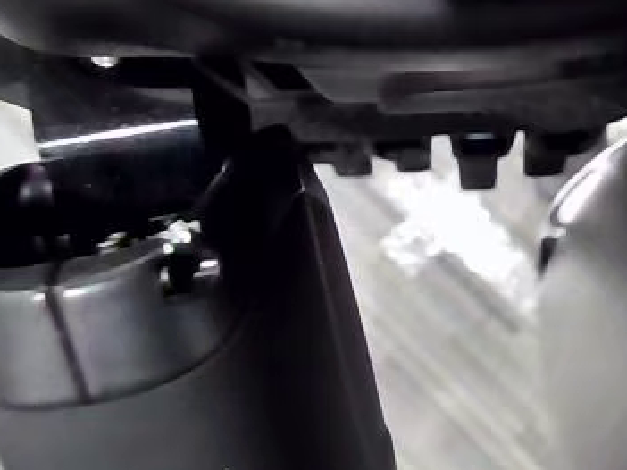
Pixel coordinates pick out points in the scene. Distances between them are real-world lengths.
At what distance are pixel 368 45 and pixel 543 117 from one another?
0.024 m

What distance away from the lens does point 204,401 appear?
0.059 metres

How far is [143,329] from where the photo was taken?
0.055 metres

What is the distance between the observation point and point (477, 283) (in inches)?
26.63

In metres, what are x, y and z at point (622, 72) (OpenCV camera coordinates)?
(0.029, -0.015, 0.047)

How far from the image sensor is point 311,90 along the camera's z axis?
2.55 inches

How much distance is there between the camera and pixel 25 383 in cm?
5.7

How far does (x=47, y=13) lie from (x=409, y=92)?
0.036 m

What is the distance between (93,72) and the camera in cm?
6.3

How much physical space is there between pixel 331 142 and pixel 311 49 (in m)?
0.024

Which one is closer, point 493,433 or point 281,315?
point 281,315

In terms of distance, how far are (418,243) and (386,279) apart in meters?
0.065

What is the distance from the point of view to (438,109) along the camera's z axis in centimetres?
6.5

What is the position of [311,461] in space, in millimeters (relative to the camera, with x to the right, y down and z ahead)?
(0, 28, 68)

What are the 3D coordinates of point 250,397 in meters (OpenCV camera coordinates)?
(-0.007, 0.018, 0.061)

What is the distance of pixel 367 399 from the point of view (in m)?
0.083

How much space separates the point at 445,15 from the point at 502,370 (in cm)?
72.8

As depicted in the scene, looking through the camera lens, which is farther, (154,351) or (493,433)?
(493,433)

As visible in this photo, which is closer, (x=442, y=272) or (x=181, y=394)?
(x=181, y=394)

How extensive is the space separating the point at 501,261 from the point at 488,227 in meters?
0.048

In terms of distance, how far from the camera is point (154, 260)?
0.055m
